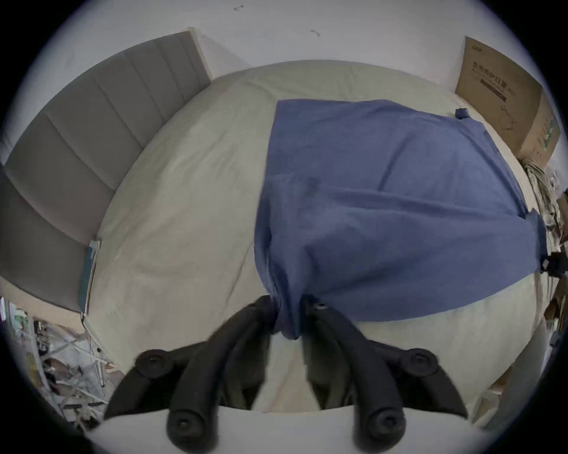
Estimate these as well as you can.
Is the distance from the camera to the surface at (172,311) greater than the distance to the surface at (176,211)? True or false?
False
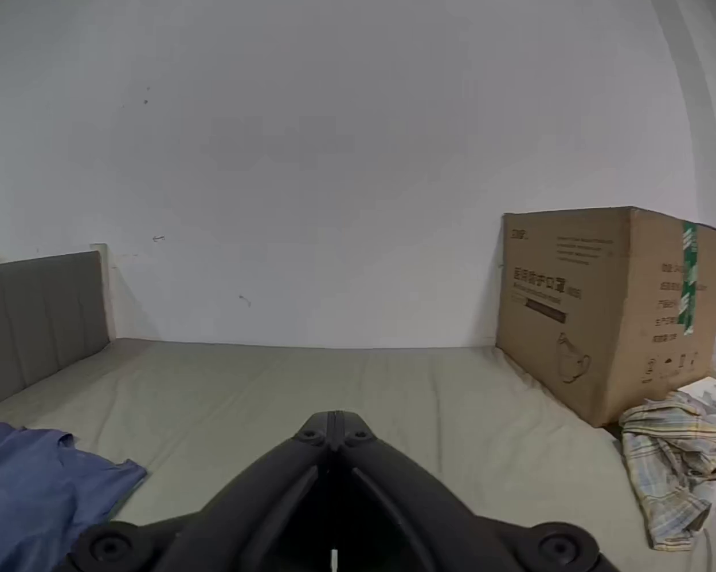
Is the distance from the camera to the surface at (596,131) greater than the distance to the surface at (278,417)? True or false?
True
